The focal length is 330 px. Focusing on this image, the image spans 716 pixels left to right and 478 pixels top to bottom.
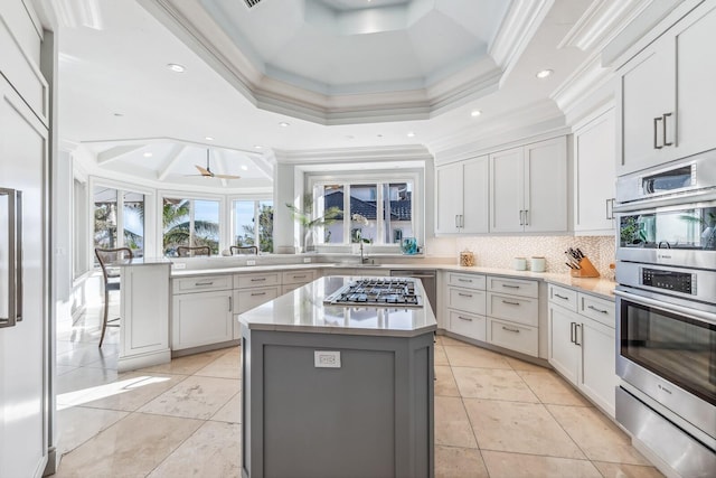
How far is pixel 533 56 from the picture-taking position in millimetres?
2428

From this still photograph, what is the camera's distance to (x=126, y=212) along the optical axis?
277 inches

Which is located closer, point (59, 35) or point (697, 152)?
point (697, 152)

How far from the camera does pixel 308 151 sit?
16.6ft

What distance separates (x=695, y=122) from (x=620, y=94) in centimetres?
57

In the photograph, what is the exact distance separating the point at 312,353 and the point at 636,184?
1.89 metres

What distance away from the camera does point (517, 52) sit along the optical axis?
8.04ft

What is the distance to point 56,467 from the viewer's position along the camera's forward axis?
1.87 meters

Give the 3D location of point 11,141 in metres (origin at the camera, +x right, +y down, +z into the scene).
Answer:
(-1.41, -0.40, 1.33)

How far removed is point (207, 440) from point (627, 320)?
2664mm

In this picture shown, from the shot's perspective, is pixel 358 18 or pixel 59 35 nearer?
pixel 59 35

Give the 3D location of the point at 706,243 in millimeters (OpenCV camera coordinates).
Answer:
(1450, 19, 1356)

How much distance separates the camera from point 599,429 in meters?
2.25

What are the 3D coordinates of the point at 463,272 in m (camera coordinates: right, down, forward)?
(1.30, 0.41, 4.02)

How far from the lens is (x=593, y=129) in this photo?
9.44 ft

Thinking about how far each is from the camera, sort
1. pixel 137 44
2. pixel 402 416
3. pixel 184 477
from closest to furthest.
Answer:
pixel 402 416, pixel 184 477, pixel 137 44

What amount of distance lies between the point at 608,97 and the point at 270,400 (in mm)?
3229

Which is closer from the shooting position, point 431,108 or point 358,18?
point 358,18

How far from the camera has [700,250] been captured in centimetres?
138

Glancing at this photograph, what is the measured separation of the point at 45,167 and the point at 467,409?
3.13 m

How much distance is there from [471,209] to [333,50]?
250cm

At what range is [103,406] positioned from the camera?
8.41ft

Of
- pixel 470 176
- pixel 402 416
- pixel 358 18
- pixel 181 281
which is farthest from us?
pixel 470 176
